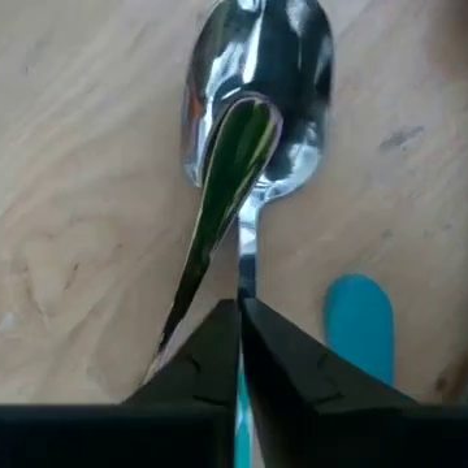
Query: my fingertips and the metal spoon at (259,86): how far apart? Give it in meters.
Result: About 0.06 m from the metal spoon at (259,86).
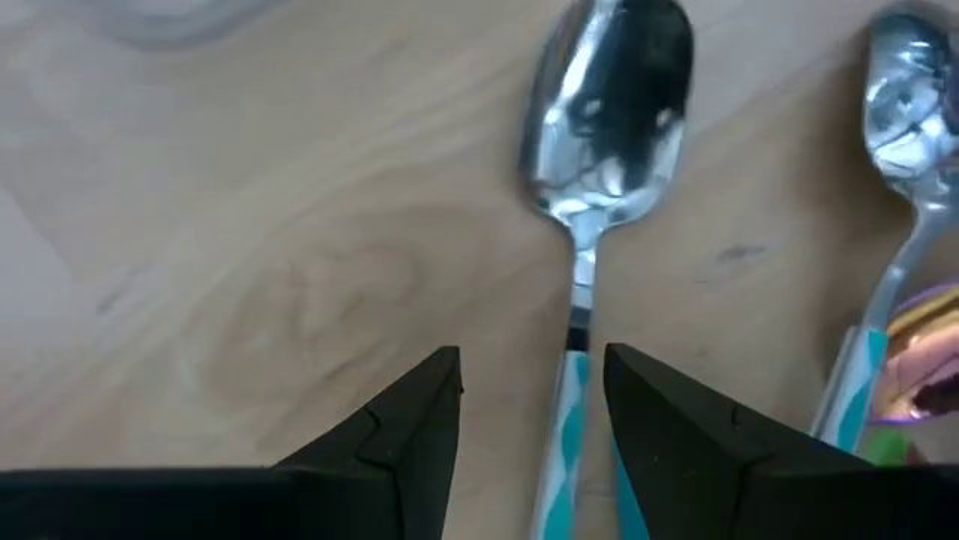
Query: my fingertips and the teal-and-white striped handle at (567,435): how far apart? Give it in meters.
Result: About 0.02 m from the teal-and-white striped handle at (567,435).
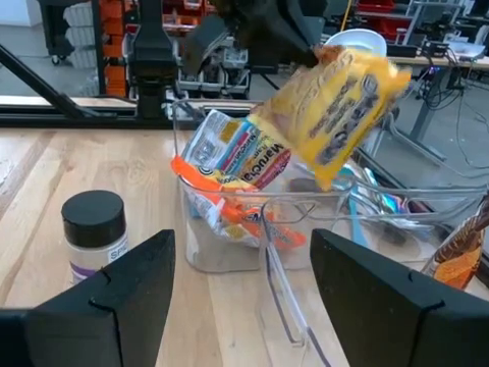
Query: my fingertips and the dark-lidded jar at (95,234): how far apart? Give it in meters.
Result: About 0.15 m from the dark-lidded jar at (95,234).
